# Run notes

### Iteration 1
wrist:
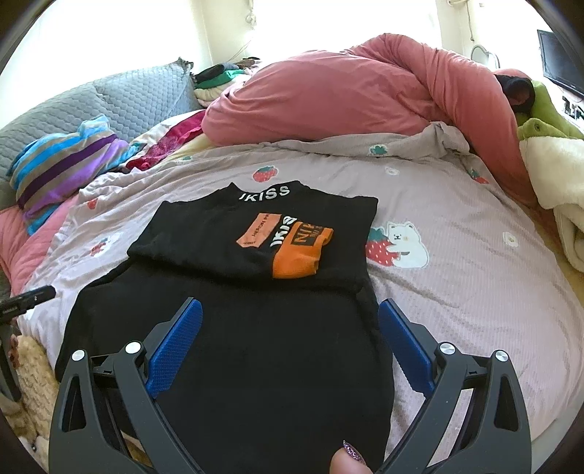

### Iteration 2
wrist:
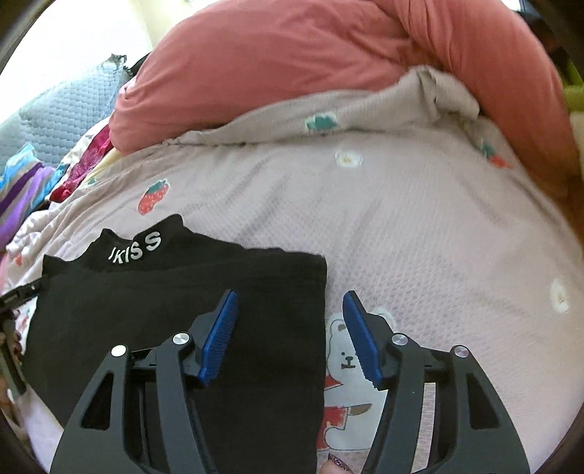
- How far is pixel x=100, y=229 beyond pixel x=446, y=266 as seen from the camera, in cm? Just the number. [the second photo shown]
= 13.3
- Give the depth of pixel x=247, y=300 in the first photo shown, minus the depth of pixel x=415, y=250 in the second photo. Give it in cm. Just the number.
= 8.3
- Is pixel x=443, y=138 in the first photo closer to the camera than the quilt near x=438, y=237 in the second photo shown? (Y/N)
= N.
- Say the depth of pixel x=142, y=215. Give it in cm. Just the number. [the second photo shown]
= 26.0
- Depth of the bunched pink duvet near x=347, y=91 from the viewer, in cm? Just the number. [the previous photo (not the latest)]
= 42.3
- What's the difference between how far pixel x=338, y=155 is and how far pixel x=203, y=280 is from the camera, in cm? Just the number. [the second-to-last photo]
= 22.5
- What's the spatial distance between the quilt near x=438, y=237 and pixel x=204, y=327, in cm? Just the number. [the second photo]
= 17.2
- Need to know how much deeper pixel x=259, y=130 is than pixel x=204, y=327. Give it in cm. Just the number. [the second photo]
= 19.1
